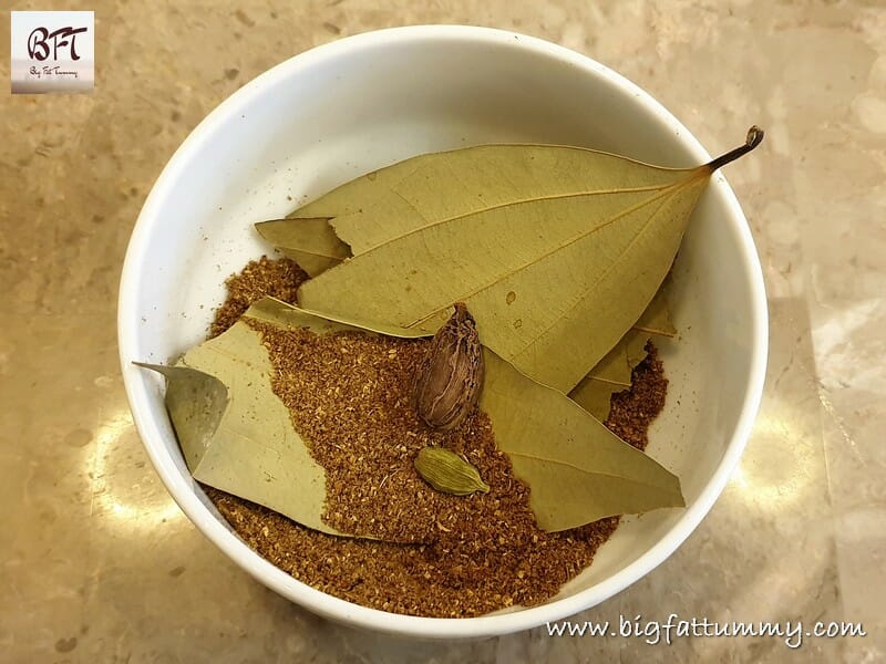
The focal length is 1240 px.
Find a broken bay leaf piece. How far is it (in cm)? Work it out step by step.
Location: (522, 253)
Endpoints: (299, 290), (761, 137)
Apparent span = sqrt((761 - 299)^2 + (290 - 137)^2) = 487 px
True span ≈ 10.7 cm
Depth = focal length * true span / apparent span = 1240 * 10.7 / 487 = 27.2 cm
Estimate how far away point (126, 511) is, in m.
0.31
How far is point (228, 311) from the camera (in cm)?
29.0
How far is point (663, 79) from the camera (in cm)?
35.3
